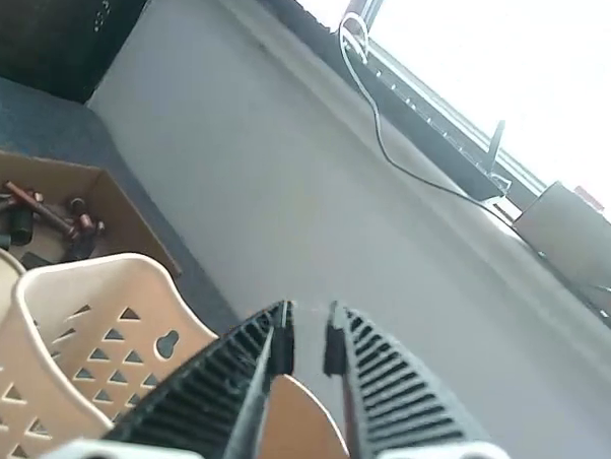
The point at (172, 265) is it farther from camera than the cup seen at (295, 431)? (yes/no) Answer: Yes.
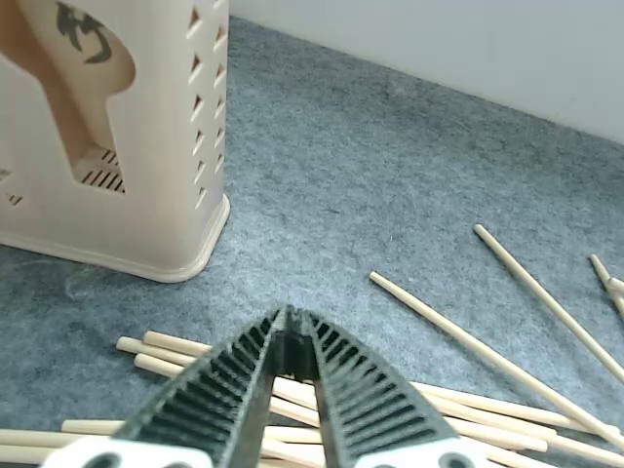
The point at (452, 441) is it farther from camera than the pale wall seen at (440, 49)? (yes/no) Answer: No.
